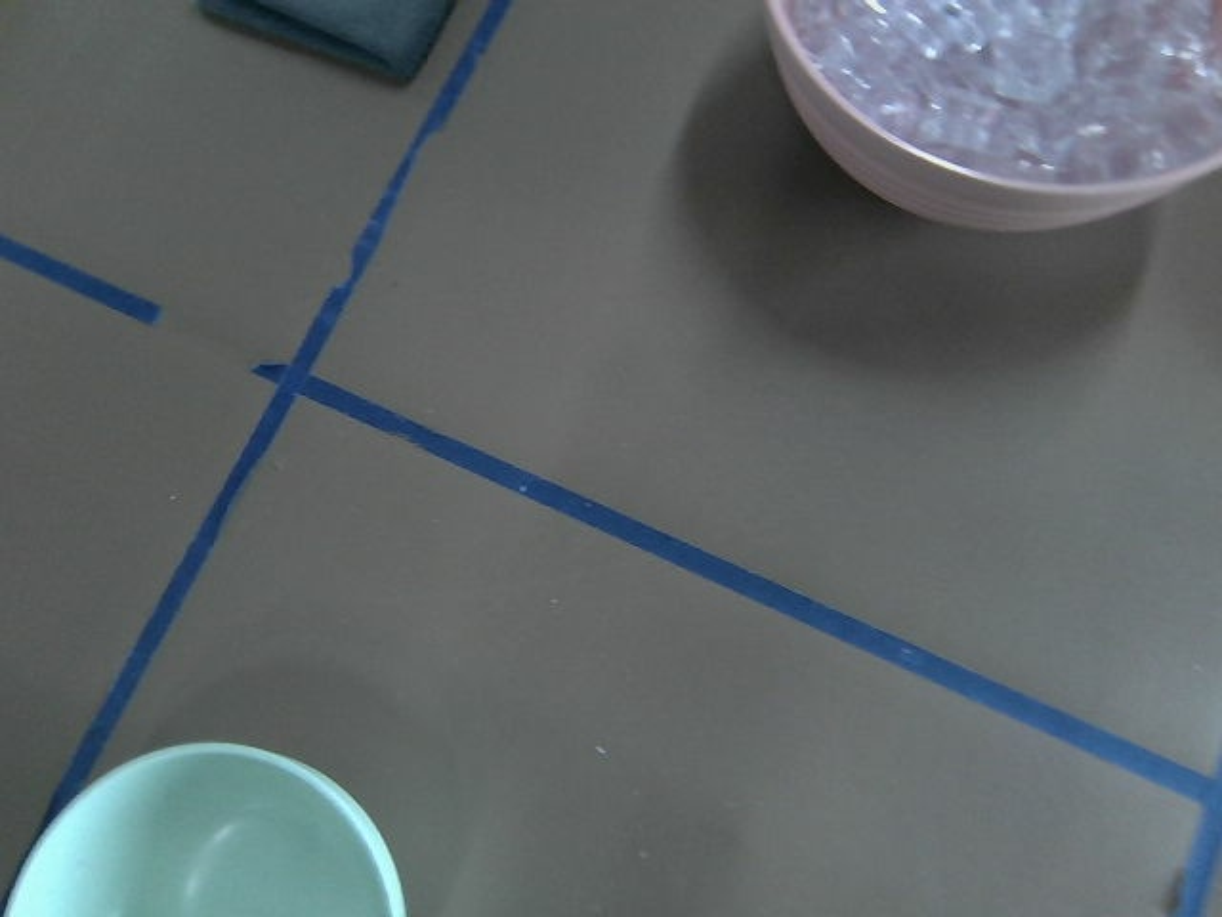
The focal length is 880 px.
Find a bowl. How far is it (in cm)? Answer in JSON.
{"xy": [210, 830], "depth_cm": 33.7}
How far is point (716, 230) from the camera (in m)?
0.386
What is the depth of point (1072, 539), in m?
0.347
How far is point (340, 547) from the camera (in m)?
0.365
